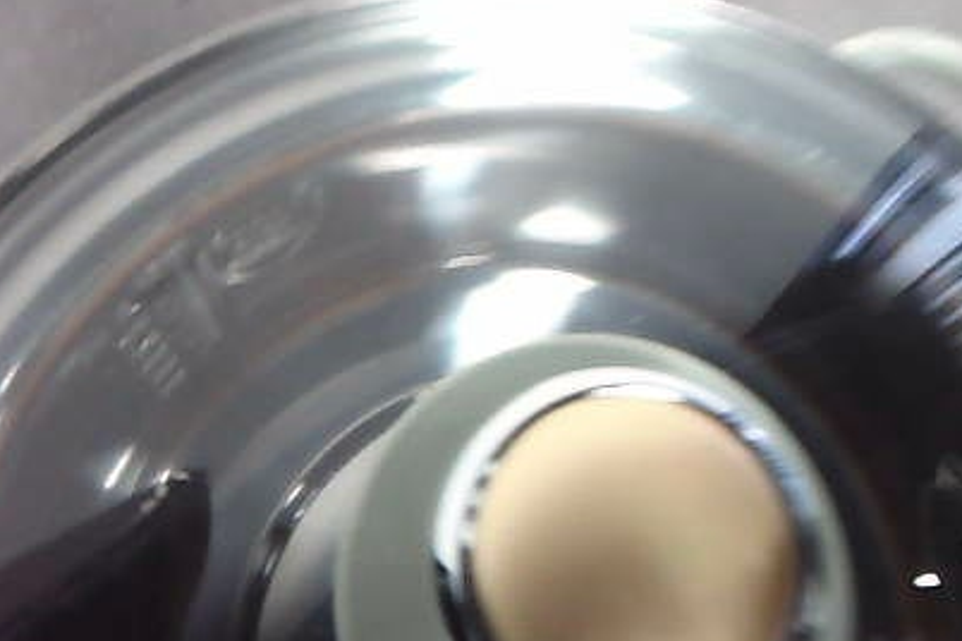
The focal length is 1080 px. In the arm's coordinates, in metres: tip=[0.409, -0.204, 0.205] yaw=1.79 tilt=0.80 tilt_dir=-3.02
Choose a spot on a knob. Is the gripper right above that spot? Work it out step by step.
Knob: at (628, 577)
Spot straight below the gripper: (569, 498)
Gap right in the image ≈ 0.007 m
Gap up in the image ≈ -0.009 m
Image right, in the arm's axes = (cos(yaw), sin(yaw)) = (cos(1.79), sin(1.79)) = (-0.217, 0.976)
Image up, in the arm's axes = (-sin(yaw), cos(yaw)) = (-0.976, -0.217)
Move = gap right × image right + gap up × image up = 0.007 × (-0.217, 0.976) + (-0.009) × (-0.976, -0.217) = (0.007, 0.009) m
New position = tip + move = (0.409, -0.204) + (0.007, 0.009) = (0.416, -0.195) m
Distance to move = √(0.007² + 0.009²) = 0.011 m
Lined up (within 0.02 m)? 0.011 < 0.02, so yes
